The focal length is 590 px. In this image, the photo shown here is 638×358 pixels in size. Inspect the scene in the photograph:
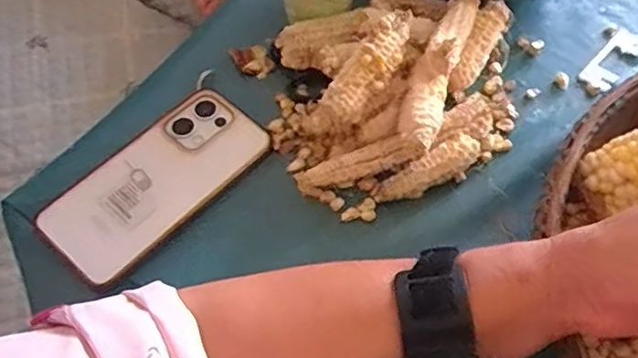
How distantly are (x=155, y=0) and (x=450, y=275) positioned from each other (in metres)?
0.773

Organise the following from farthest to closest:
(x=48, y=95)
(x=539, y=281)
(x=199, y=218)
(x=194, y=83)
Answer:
(x=48, y=95) → (x=194, y=83) → (x=199, y=218) → (x=539, y=281)

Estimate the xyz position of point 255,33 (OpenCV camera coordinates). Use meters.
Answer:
(-0.050, -0.115, 0.474)

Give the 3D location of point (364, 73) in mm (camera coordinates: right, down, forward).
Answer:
(31, -71, 400)

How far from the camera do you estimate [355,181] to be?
41.6 centimetres

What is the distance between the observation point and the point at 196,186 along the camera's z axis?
42.1 cm

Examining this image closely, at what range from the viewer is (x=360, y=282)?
12.02 inches

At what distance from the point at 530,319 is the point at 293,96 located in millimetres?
249

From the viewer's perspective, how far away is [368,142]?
16.50 inches

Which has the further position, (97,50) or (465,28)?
(97,50)

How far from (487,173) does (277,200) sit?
0.500 feet

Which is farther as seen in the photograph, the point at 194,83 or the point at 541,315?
the point at 194,83

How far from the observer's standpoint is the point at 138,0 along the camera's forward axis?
3.008ft

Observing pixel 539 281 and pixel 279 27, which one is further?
pixel 279 27

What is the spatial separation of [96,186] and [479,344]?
278 millimetres

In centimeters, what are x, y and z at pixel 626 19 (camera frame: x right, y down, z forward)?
(26.7, -13.9, 50.4)

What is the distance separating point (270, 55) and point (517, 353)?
294mm

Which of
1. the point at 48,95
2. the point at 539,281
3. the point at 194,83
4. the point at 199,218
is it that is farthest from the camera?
the point at 48,95

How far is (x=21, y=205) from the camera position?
416 mm

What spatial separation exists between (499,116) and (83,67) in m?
0.598

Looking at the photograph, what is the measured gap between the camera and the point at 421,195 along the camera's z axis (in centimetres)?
41.6

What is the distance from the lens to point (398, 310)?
290mm

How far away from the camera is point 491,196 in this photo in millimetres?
416
